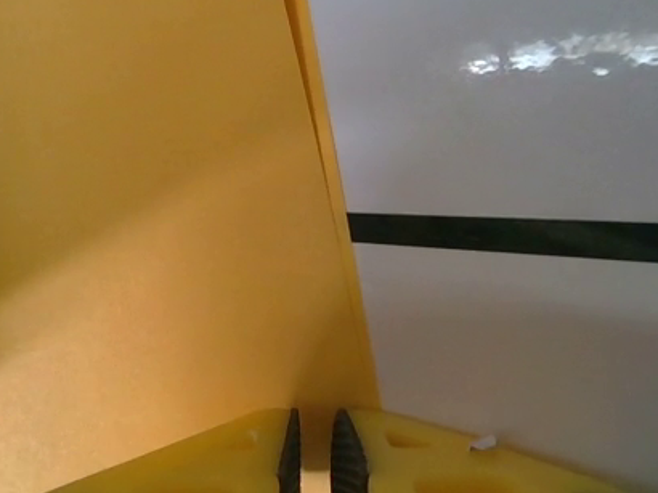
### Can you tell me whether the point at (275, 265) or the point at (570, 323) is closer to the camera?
The point at (570, 323).

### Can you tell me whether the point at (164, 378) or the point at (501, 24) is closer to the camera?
The point at (501, 24).

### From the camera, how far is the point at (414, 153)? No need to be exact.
~0.07 m.

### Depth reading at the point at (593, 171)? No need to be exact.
~0.06 m.

